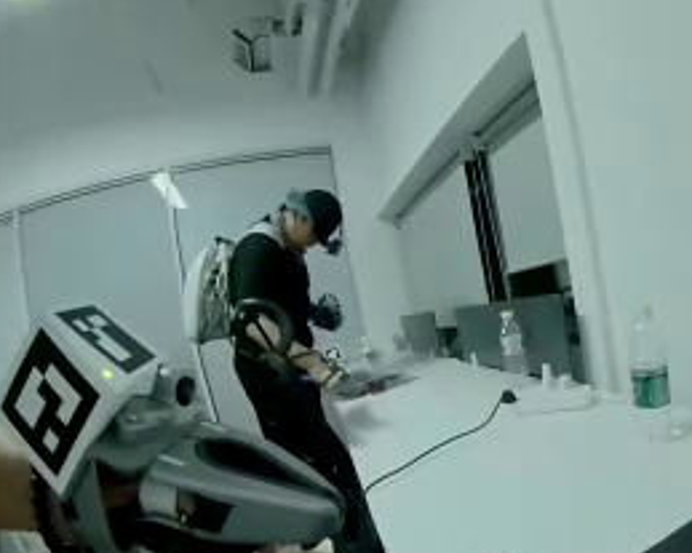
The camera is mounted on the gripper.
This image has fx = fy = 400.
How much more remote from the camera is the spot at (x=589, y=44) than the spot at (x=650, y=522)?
20.6 inches.
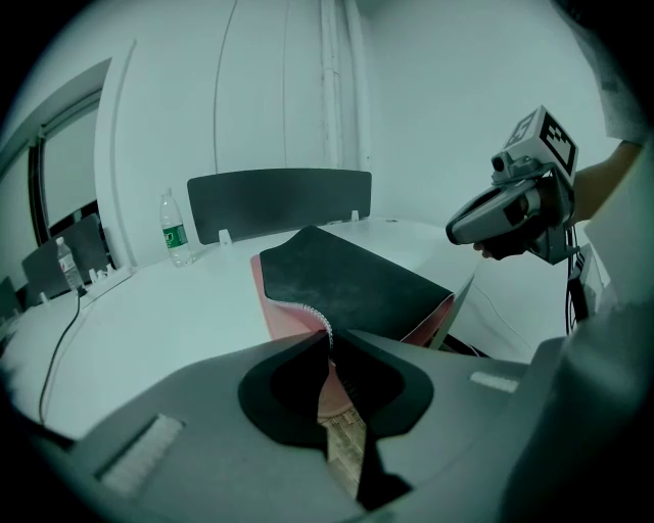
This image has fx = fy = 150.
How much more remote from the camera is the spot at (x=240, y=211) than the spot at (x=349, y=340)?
16.3 inches.
